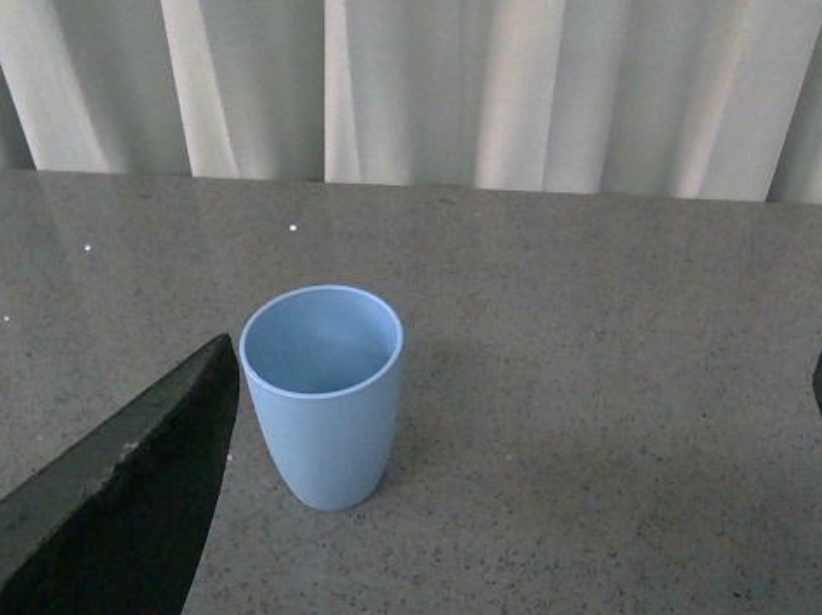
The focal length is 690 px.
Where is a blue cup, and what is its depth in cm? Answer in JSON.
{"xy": [321, 414], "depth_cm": 31.4}
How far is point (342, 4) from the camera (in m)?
0.574
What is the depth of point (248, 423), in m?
0.427
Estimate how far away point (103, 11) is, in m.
0.622
